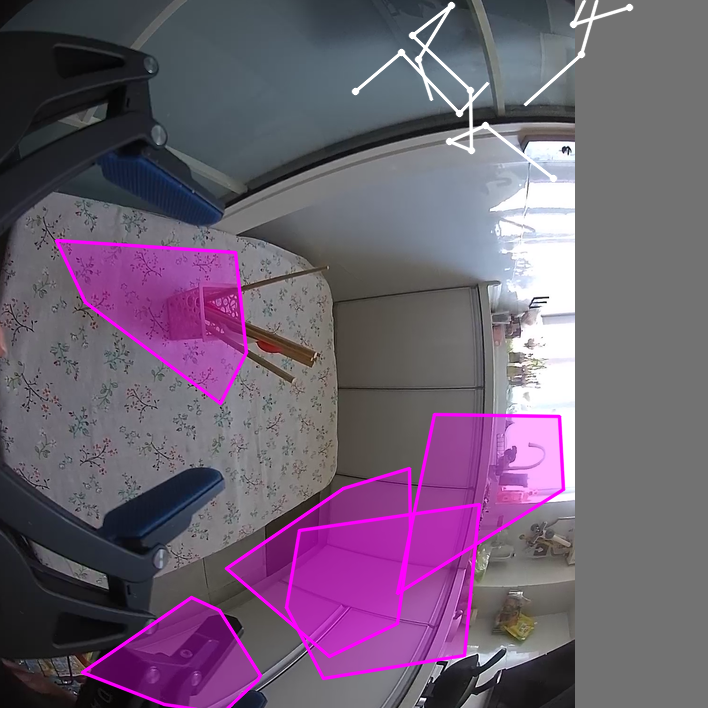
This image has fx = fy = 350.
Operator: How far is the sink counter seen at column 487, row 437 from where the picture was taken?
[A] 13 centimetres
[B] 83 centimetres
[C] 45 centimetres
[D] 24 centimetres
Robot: B
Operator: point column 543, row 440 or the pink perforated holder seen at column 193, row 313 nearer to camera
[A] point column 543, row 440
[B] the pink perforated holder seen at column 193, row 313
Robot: B
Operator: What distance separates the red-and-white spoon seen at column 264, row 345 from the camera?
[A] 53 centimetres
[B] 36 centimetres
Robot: B
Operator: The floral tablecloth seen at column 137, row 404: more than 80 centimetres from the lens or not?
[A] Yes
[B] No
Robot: B
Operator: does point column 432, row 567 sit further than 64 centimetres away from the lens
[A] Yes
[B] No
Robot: A
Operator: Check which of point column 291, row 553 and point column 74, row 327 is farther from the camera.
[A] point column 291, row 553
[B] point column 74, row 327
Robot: A
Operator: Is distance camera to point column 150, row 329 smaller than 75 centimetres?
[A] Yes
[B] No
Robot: A
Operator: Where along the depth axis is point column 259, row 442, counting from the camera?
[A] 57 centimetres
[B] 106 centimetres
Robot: A
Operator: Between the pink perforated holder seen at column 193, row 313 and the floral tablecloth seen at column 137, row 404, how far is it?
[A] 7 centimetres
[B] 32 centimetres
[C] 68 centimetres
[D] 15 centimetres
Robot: D
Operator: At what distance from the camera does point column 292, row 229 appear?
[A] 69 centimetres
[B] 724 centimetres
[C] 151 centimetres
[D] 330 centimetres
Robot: A
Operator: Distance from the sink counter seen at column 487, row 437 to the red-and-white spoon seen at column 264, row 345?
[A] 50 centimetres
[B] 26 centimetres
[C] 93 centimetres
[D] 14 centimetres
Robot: C
